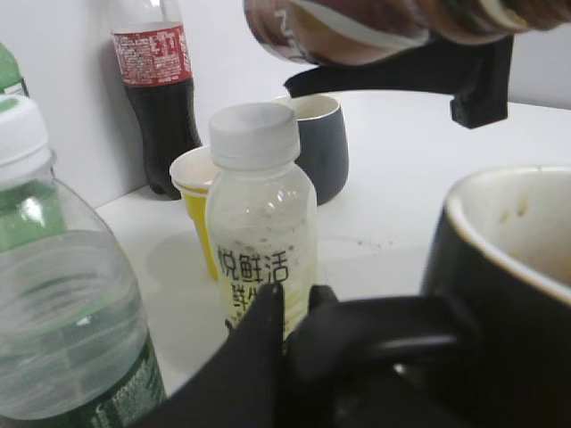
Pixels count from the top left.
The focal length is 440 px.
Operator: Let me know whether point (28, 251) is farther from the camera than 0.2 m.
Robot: no
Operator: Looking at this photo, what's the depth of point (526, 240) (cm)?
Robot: 11.4 cm
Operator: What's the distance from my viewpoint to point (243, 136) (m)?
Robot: 0.168 m
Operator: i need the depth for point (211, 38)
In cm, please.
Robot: 50.3 cm
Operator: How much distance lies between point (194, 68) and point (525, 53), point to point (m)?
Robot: 0.475 m
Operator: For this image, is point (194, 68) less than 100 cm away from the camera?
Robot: yes
